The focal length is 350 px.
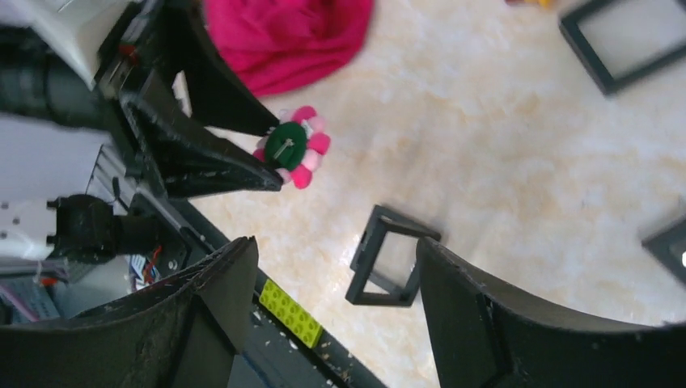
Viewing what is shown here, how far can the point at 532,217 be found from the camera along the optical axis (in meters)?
0.27

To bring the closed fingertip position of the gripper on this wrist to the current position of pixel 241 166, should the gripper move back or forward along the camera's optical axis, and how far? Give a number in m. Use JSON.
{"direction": "forward", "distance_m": 0.081}

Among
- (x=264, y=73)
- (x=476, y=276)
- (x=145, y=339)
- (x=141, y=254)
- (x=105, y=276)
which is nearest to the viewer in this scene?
(x=145, y=339)

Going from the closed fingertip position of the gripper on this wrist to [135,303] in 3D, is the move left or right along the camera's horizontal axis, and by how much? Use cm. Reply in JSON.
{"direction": "left", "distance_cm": 4.3}

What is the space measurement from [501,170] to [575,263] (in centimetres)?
8.8

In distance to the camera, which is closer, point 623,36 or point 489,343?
point 489,343

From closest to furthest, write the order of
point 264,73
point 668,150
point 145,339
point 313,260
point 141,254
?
point 145,339 → point 668,150 → point 313,260 → point 264,73 → point 141,254

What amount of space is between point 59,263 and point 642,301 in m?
0.96

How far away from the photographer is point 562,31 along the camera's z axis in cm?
26.4

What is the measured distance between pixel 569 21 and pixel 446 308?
26.1cm

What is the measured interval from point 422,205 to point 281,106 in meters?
0.23

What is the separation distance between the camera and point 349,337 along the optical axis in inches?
13.84

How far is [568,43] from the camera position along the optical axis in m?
0.27

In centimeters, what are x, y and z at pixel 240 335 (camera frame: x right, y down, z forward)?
(-3.7, 5.0, 12.4)

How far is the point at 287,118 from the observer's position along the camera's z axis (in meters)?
0.27

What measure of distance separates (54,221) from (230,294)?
17.85 inches

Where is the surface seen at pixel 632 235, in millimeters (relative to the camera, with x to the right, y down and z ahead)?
(197, 27, 236)

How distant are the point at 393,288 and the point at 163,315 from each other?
0.901 ft

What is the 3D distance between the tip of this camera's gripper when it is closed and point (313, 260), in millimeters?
246

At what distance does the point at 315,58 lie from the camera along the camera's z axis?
389mm

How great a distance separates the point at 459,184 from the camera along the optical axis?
30.7cm

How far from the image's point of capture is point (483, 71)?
305mm

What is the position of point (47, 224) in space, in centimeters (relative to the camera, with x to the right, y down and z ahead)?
(-36.3, 3.4, 42.4)

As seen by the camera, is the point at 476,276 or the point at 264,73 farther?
the point at 264,73

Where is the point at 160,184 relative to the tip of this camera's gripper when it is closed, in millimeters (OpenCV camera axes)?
(-113, -28, 74)

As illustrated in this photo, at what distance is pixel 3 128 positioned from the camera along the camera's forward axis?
0.61 meters
